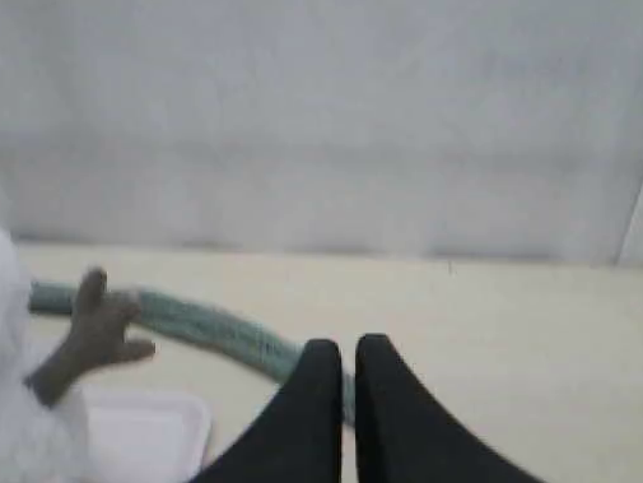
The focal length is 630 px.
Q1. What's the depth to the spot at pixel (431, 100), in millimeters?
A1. From the viewpoint of this photo, the spot at pixel (431, 100) is 673 mm away.

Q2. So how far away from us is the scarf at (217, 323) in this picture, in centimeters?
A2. The camera is separated from the scarf at (217, 323) by 57.7 cm.

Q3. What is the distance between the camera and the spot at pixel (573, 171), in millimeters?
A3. The distance from the camera to the spot at pixel (573, 171) is 712 mm.

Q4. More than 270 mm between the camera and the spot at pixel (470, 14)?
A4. Yes

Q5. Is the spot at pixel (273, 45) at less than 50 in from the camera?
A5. Yes

